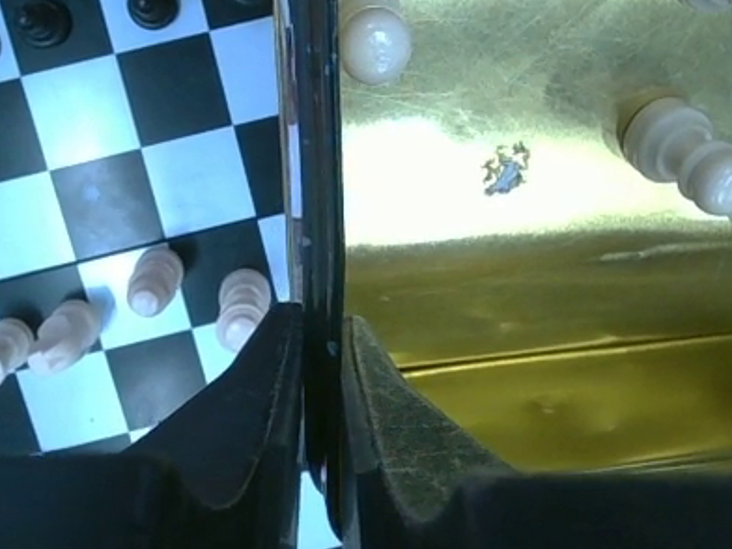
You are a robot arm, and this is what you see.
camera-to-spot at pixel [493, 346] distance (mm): 177
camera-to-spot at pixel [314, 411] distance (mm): 119
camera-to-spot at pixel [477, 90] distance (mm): 149
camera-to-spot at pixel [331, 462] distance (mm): 123
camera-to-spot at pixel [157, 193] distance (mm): 267
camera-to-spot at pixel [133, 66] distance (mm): 256
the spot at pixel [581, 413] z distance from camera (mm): 174
